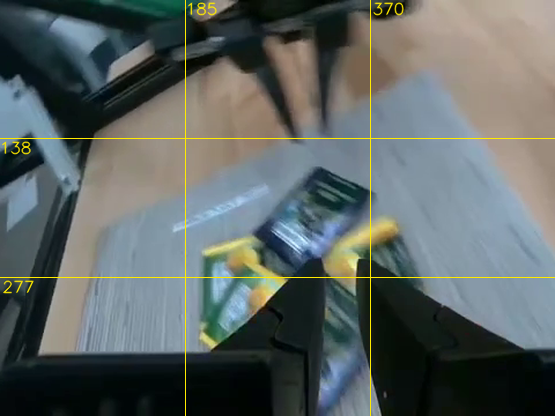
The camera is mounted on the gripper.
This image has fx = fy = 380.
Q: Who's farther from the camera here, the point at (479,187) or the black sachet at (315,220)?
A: The black sachet at (315,220)
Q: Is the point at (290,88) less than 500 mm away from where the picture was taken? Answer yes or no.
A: Yes
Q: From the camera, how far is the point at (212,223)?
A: 326 mm
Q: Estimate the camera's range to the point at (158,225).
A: 361 mm
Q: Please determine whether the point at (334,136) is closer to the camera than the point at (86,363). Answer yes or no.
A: No
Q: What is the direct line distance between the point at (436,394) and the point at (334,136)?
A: 269 mm
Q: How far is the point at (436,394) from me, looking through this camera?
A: 54 mm
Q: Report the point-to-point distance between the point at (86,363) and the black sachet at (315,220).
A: 240 mm
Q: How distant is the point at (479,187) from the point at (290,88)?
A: 217 mm
